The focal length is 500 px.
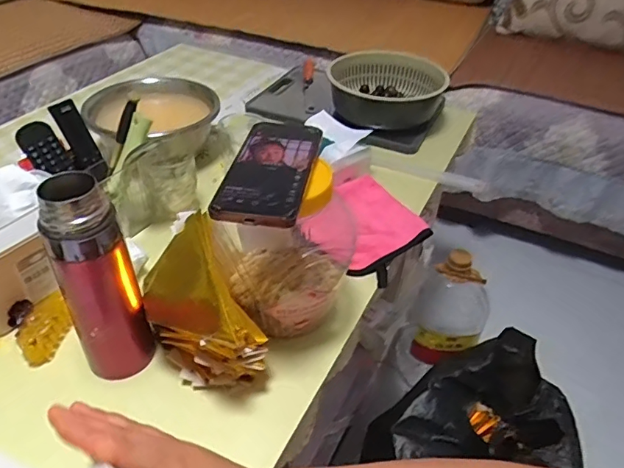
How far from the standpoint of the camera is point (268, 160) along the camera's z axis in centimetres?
47.2

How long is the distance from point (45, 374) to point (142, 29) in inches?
57.29

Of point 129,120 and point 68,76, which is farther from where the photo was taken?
point 68,76

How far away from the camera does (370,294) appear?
620 millimetres

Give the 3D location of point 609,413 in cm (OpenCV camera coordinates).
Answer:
(83.1, 50.0, 138.2)

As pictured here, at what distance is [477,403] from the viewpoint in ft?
2.810

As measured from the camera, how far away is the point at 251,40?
4.938ft

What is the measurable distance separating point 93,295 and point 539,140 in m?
1.107

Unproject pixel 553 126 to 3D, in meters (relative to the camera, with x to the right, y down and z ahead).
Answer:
(0.573, -0.256, 1.175)

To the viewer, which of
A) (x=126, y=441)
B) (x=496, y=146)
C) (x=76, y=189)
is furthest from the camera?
(x=496, y=146)

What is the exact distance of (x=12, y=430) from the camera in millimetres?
467

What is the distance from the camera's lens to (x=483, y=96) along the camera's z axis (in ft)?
3.911

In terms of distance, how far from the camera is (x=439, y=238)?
1.550 metres

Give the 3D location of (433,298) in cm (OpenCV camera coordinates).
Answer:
(25.2, 13.3, 102.7)

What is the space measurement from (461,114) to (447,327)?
43.0 cm

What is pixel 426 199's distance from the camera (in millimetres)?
801

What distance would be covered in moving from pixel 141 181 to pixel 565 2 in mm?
1207

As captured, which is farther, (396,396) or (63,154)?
(396,396)

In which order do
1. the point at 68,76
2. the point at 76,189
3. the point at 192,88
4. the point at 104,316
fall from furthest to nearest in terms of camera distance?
the point at 68,76, the point at 192,88, the point at 104,316, the point at 76,189

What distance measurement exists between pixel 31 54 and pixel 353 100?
102.3 centimetres

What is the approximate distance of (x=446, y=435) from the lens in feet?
2.707

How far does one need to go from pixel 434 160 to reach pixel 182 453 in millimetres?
908
